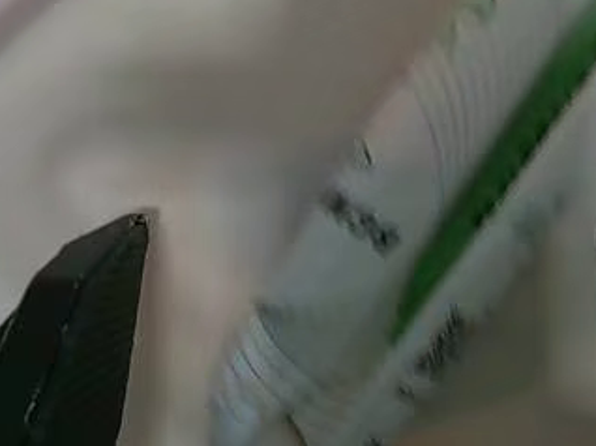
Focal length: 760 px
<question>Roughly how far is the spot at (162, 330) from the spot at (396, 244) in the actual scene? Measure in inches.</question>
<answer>1.5 in</answer>
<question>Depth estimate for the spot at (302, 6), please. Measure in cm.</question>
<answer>11.1 cm</answer>
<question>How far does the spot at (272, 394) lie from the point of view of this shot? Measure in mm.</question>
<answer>109 mm</answer>
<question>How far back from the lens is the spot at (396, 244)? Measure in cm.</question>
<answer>9.5 cm</answer>
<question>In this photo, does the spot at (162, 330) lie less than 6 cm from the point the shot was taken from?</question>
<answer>no</answer>
